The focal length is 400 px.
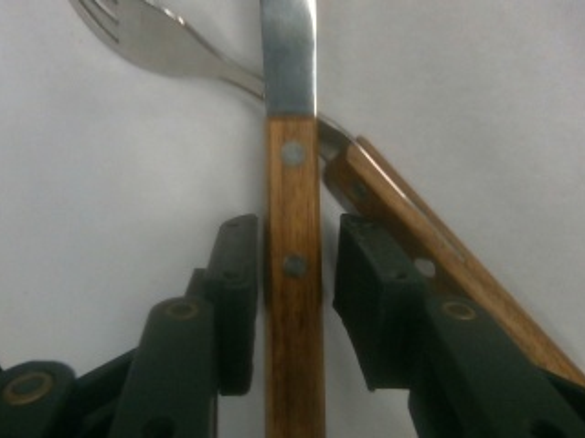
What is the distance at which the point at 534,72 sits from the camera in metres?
0.12

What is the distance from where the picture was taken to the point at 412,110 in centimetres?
11.9

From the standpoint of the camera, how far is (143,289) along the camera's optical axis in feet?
0.36

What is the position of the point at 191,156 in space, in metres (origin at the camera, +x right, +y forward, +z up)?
(-0.029, 0.110, 0.018)

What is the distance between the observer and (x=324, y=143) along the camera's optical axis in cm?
9.2

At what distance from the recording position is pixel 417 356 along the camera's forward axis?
0.07 metres

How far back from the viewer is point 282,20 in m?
0.09

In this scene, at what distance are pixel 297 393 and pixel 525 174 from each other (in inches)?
3.73

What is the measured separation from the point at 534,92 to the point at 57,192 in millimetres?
142

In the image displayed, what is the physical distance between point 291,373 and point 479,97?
97mm

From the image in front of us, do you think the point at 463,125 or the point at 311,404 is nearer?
the point at 311,404

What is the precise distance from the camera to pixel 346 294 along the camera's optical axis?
8.7 centimetres

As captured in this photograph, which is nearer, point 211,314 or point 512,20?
point 211,314

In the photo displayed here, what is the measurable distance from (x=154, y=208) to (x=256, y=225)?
0.04m

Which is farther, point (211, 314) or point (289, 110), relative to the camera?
point (289, 110)

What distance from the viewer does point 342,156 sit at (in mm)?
94

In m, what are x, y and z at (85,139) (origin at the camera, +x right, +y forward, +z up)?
(-0.058, 0.106, 0.022)

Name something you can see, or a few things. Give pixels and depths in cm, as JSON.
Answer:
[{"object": "wooden-handled knife", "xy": [291, 210], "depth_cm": 8.5}]
